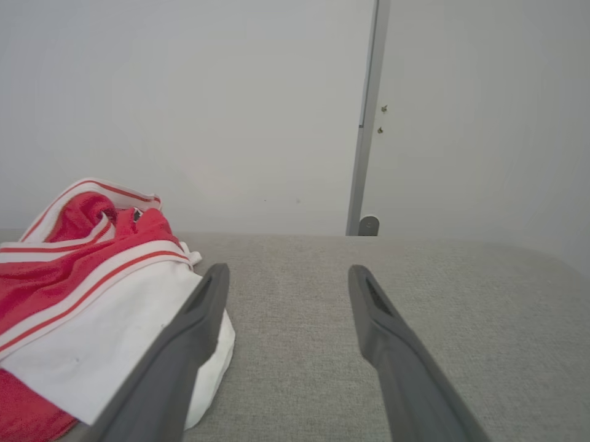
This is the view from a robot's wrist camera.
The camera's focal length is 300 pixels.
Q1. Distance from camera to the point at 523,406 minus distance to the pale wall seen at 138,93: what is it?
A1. Close to -29.3 cm.

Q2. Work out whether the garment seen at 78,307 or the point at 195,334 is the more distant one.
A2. The garment seen at 78,307 is deeper.

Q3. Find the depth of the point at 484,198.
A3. 62.4 cm from the camera.

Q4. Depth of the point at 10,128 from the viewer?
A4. It's roughly 51.4 cm from the lens.

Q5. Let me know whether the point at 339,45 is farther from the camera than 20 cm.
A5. Yes

